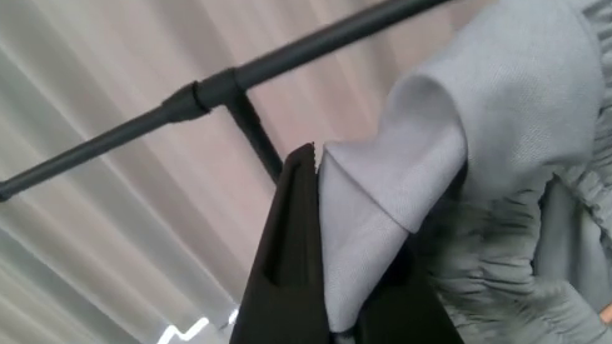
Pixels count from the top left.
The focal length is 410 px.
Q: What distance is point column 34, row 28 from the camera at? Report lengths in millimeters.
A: 1014
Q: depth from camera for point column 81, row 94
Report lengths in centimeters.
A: 112.4
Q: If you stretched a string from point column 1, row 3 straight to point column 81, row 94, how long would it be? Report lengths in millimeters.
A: 288
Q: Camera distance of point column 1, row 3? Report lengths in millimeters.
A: 972
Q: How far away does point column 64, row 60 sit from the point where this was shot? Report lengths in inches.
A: 42.1
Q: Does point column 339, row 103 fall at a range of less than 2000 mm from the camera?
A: yes
